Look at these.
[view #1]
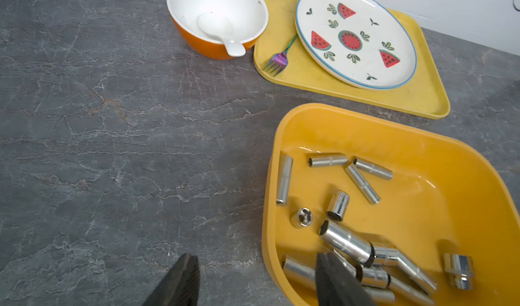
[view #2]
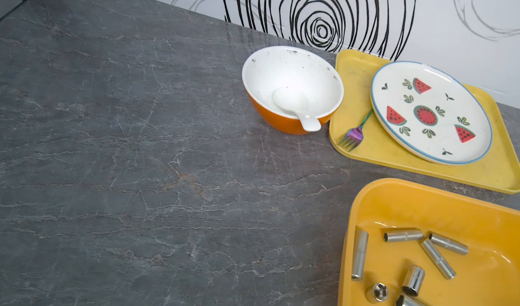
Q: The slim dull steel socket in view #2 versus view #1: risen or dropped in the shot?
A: dropped
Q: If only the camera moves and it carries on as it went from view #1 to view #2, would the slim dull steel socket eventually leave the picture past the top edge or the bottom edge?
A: the bottom edge
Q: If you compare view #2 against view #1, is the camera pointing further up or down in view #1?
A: down
